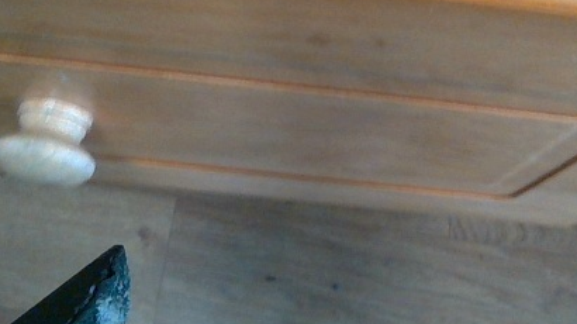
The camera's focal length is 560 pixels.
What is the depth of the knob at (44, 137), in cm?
14.0
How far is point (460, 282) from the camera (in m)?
0.475
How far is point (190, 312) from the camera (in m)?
0.448
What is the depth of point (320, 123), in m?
0.141
